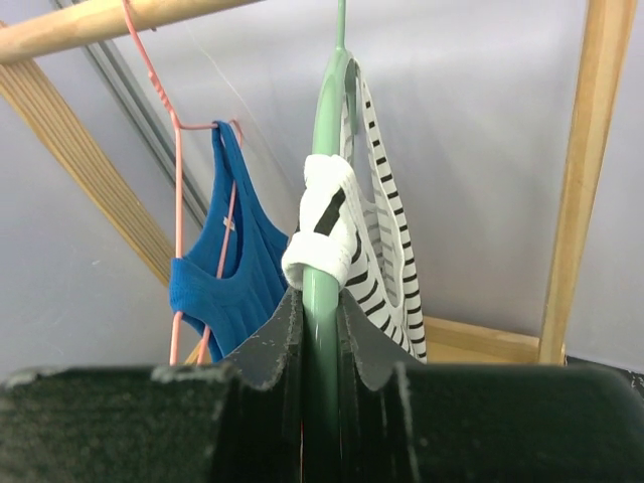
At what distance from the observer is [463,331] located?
0.591 metres

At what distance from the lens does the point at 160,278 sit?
60.1 centimetres

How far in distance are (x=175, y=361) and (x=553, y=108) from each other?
370 millimetres

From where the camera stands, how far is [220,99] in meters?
0.520

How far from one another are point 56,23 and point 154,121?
0.295 metres

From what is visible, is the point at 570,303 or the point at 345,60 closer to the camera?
the point at 345,60

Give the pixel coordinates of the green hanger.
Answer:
[329,121]

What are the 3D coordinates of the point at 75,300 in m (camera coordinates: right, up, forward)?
(-0.368, -0.080, 0.574)

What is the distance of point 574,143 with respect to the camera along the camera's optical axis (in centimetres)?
20.6

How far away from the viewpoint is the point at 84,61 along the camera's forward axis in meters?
0.532

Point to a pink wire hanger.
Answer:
(179, 161)

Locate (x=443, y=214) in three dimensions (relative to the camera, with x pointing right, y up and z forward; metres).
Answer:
(0.146, 0.039, 0.491)

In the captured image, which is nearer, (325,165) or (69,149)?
(325,165)

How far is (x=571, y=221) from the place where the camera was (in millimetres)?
238

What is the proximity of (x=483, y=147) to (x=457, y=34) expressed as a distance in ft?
0.374

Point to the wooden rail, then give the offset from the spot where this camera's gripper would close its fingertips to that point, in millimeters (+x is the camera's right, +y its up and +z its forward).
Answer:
[102,20], offset (-164, 186, 140)

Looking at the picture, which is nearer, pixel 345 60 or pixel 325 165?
pixel 325 165

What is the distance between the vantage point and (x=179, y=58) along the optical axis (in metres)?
0.503

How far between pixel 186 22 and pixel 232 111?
4.47 inches

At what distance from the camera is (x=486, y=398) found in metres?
0.032
